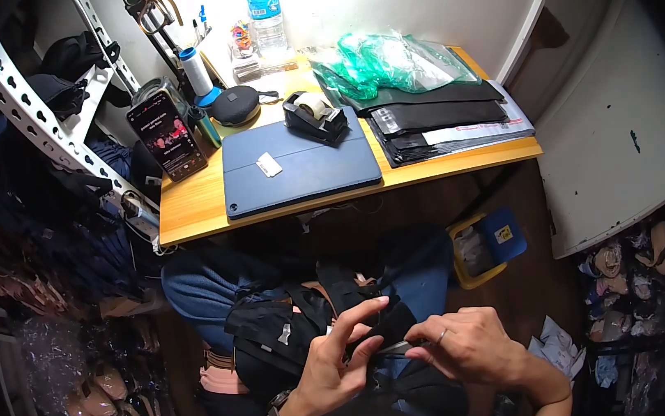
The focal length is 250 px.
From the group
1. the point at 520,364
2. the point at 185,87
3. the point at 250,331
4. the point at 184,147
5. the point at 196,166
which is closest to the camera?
the point at 520,364

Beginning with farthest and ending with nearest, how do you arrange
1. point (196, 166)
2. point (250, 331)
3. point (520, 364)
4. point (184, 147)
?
1. point (196, 166)
2. point (184, 147)
3. point (250, 331)
4. point (520, 364)

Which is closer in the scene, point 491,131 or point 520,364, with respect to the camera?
point 520,364

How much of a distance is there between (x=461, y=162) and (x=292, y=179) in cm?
29.6

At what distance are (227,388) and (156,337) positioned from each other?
3.158 feet

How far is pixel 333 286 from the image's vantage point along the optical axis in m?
0.379

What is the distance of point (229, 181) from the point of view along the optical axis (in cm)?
37.3

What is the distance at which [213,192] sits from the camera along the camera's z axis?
1.236 ft

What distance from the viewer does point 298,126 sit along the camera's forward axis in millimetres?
395

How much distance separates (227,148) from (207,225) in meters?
0.139

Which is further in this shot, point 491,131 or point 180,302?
point 491,131

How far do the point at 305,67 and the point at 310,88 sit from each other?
0.078 meters

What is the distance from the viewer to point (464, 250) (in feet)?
2.371

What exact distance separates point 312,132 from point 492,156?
348 mm

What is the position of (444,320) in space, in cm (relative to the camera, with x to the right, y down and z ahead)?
(10.8, 10.6, 20.7)

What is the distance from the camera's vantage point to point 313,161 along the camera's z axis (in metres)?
0.383

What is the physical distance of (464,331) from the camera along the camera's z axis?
0.188 m

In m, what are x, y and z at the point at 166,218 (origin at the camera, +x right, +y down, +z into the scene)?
(-0.280, 0.014, 0.360)

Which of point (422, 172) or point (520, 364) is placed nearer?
point (520, 364)

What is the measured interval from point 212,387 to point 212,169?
37.3cm

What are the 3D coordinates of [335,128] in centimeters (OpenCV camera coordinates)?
(0.5, -12.4, 38.0)

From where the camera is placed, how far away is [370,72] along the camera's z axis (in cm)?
43.7

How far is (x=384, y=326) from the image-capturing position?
0.764ft
